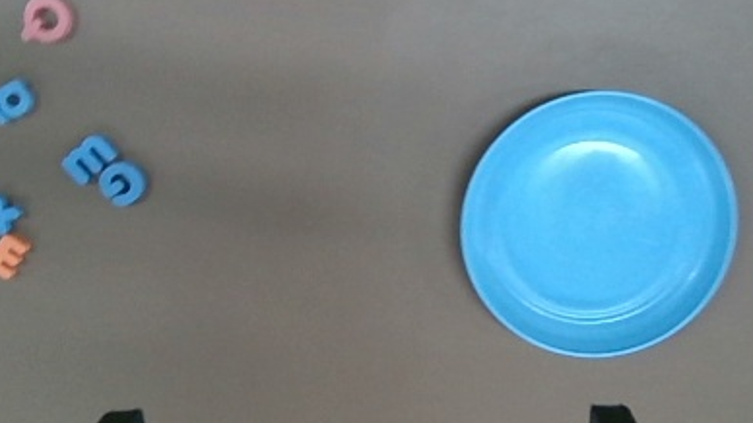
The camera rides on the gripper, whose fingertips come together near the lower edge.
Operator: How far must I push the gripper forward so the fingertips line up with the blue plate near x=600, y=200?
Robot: Around 39.0 cm.
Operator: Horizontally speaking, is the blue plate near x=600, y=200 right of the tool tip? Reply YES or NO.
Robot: YES.
